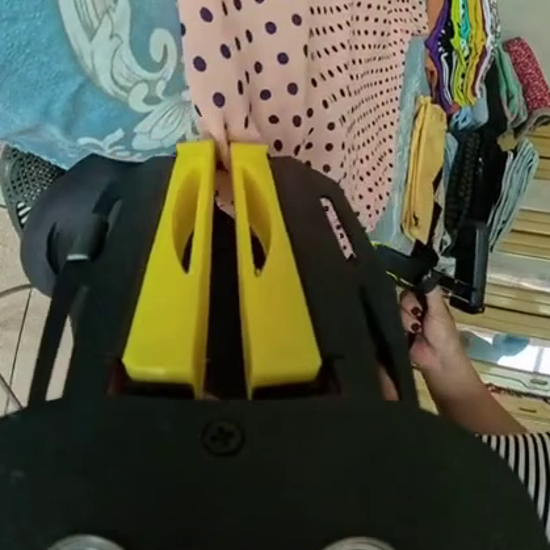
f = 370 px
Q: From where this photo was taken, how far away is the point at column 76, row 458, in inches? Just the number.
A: 2.0
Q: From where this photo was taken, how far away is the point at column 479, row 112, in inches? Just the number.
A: 53.7
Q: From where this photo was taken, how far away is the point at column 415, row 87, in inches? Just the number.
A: 35.2
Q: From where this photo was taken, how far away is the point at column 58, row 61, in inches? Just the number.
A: 5.0
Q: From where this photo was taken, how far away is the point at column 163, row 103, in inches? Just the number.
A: 7.3
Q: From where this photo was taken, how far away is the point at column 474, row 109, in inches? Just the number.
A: 53.5
